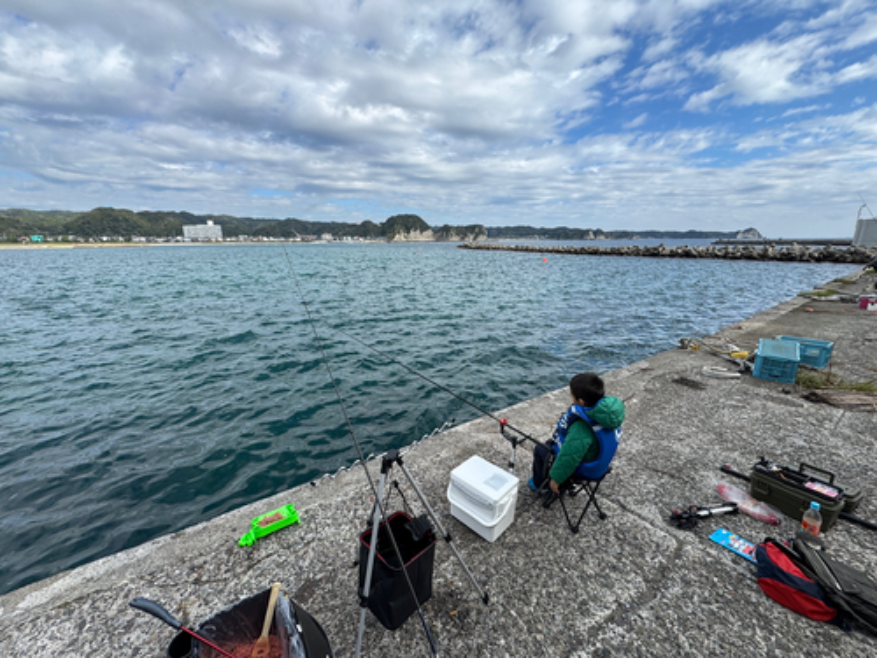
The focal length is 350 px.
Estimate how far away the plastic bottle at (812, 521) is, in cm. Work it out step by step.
Edge pixels: (817, 502), (808, 534)
Real size ≈ 35.4 cm
Size in the image = √((817 − 808)² + (534 − 502)²) = 33 px
Distance = focal length × real size / size in the image = 350 × 35.4 / 33 = 375.5 cm
